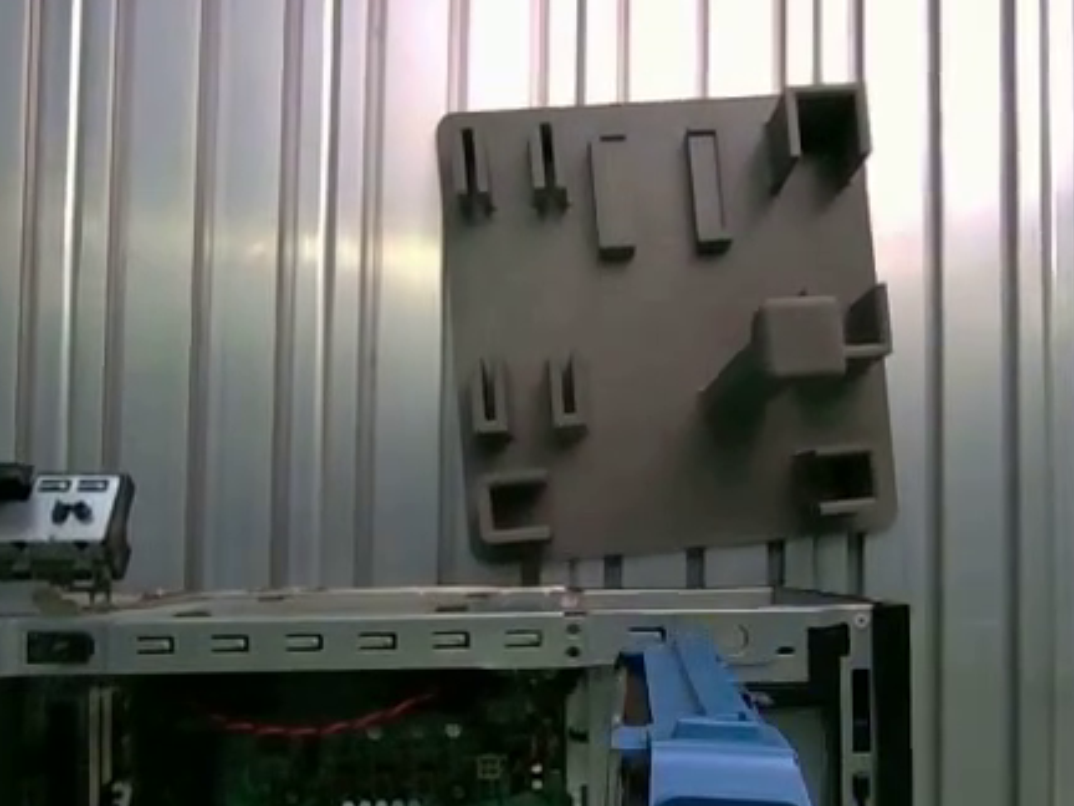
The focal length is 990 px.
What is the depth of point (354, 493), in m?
0.47
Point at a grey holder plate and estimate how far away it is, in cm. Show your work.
Pixel: (670, 304)
Edge pixels: (651, 105), (686, 546)
Size in pixels = √((686 - 651)² + (546 - 105)²) = 442 px
True size ≈ 21.5 cm
Depth = focal length × true size / size in pixels = 990 × 21.5 / 442 = 48.2 cm
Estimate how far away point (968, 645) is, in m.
0.49
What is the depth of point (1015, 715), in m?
0.49
